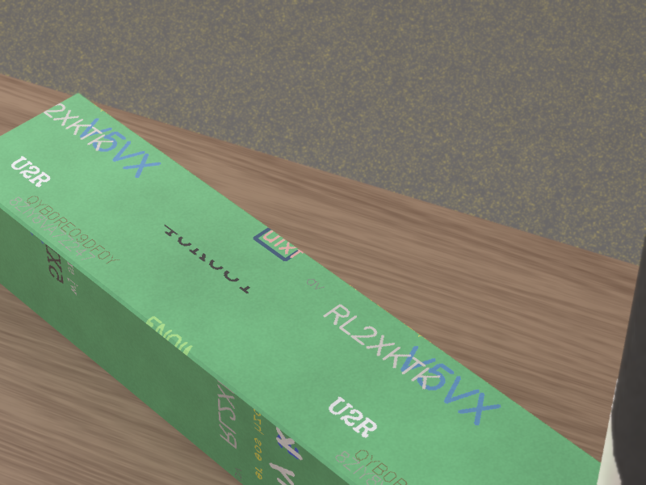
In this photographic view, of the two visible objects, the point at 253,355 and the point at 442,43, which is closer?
the point at 253,355

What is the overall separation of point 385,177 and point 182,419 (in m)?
1.33

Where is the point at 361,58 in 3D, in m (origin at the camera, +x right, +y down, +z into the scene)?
(0.043, -0.208, 1.929)

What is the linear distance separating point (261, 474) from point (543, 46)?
5.116 ft

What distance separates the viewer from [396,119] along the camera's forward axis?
1.85m

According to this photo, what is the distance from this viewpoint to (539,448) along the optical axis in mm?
415

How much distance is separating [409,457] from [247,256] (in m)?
0.08

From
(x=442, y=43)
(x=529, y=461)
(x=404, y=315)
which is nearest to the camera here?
(x=529, y=461)

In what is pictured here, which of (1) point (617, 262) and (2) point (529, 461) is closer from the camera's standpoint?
(2) point (529, 461)

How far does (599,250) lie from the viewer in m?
1.70

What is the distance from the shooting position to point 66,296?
47.4 cm

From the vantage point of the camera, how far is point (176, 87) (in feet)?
6.19

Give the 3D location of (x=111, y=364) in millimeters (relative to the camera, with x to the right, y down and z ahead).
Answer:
(-59, 34, 475)

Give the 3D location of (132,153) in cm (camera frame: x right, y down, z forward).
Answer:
(-5.5, -2.6, 49.4)

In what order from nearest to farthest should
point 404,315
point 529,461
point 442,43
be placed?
point 529,461, point 404,315, point 442,43

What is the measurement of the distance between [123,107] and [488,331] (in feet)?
4.61

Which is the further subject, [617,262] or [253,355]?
[617,262]

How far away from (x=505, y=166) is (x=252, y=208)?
128.4 centimetres

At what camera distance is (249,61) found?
192.4 centimetres

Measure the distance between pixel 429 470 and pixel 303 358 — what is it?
47 millimetres

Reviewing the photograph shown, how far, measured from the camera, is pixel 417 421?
0.42 m

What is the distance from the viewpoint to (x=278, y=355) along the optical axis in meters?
0.44

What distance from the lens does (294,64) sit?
1.92 meters
